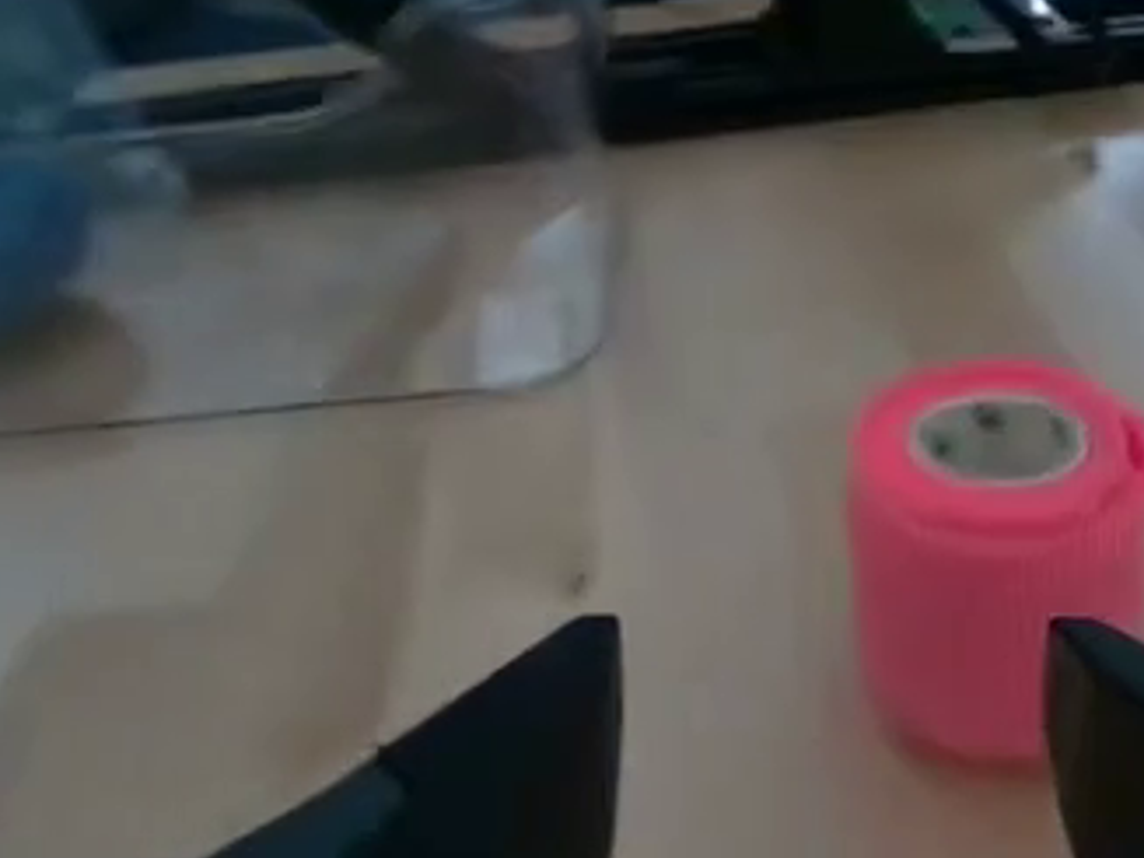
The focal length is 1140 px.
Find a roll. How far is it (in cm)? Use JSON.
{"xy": [1005, 481], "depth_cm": 18.7}
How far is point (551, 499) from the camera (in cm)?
28.1
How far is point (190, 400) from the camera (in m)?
0.33
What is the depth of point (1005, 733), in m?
0.20
